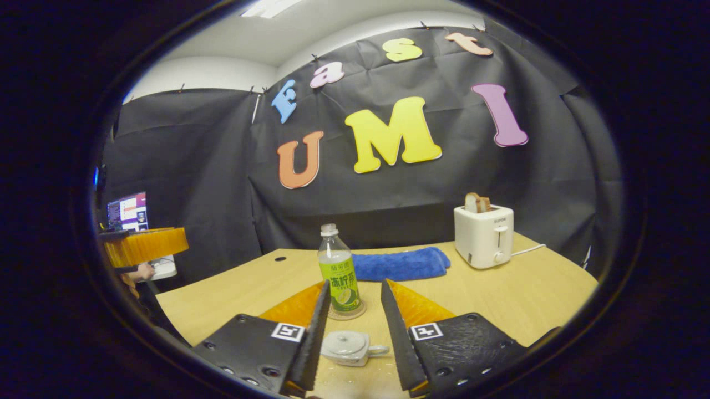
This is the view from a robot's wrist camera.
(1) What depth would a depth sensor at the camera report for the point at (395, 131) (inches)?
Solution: 24.1
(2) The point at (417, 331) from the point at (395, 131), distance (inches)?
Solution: 27.8
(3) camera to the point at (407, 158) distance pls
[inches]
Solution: 24.2
